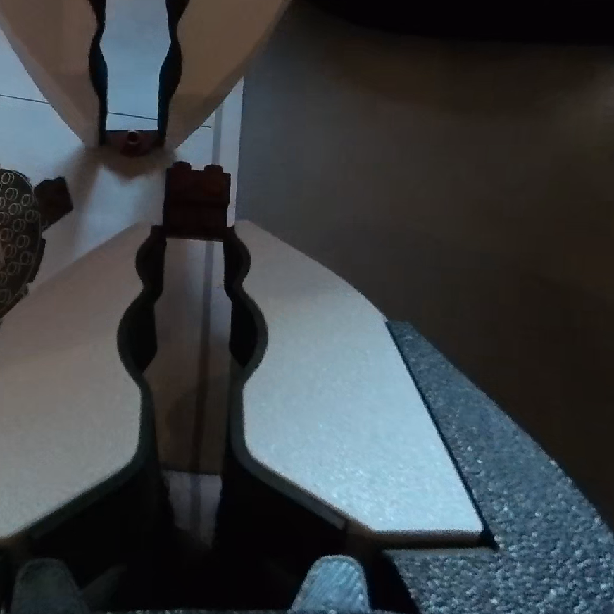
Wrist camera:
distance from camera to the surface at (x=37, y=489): 6 centimeters.
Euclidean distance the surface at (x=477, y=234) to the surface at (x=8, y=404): 15 centimeters.
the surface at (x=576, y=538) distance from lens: 7 centimeters.
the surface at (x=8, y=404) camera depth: 7 centimeters.
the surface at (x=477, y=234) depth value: 19 centimeters.
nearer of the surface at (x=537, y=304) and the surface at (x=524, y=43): The surface at (x=537, y=304).
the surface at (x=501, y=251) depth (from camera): 19 centimeters.
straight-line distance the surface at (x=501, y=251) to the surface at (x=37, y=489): 16 centimeters.
